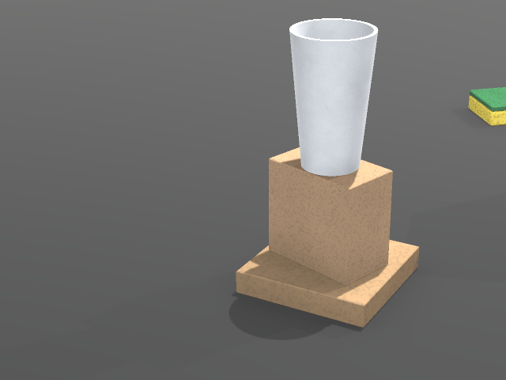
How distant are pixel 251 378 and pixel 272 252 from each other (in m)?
0.156

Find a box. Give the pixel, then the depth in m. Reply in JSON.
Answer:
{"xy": [330, 218], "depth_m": 0.788}

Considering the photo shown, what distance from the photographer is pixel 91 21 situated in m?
1.646

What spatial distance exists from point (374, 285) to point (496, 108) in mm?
453

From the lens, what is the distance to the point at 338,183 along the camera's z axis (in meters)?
0.773

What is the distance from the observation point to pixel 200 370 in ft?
2.390

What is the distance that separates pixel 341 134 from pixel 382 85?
0.577 meters

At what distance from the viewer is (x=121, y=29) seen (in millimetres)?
1599

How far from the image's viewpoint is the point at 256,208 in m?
0.980

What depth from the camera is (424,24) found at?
1.615 metres

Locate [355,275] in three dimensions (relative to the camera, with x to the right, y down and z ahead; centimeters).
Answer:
(8.1, 6.7, 80.1)

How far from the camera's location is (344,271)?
79.4 centimetres

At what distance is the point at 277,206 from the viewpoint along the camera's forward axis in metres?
0.831

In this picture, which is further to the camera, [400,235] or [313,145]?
[400,235]

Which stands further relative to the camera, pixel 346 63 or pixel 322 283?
pixel 322 283

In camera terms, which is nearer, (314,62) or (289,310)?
(314,62)

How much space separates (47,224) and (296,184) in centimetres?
27.2

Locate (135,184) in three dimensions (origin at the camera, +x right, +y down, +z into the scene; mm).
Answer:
(-119, -5, 1035)
